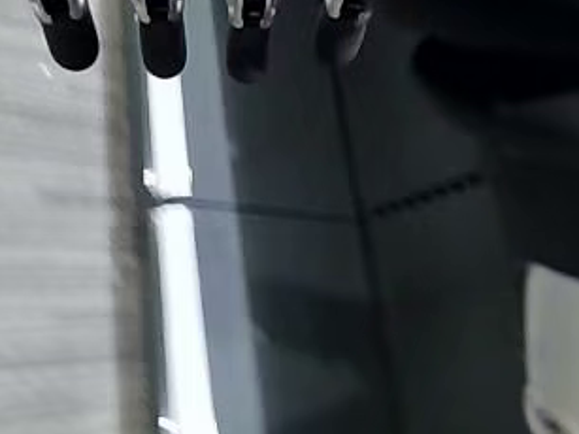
What distance separates the point at (227, 189) from the camera? In meters, please. Round it.
Answer: approximately 0.70m
Depth reading at the point at (181, 321)? In meters, please. Round it.
Answer: approximately 0.62m
So how far away from us is the point at (236, 406) in this picture? In meters, please. Round it.
Answer: approximately 0.63m
Who's closer to the camera, the point at (36, 229) or the point at (383, 250)?
Answer: the point at (36, 229)
i need the depth for the point at (215, 376)
In meters, please. Round it.
Answer: approximately 0.63m
How far is the point at (72, 417) from where the picture was taken? In meters, please. Round it.
Answer: approximately 0.67m
